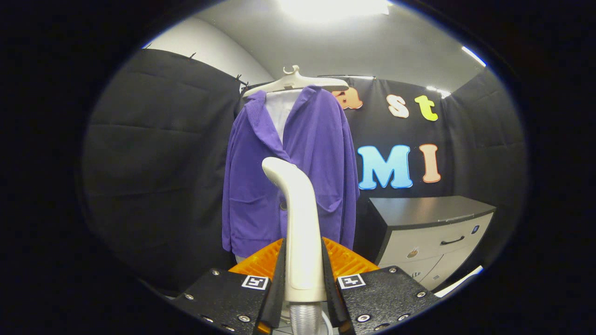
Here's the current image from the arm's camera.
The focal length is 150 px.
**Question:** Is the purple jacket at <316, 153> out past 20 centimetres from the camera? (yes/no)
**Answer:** Yes

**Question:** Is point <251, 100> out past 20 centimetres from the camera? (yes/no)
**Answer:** Yes

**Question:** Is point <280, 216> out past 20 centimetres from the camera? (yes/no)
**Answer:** Yes

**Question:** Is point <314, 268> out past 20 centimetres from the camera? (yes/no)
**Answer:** No

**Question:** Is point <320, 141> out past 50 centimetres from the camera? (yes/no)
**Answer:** No

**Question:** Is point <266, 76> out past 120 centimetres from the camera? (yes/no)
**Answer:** Yes

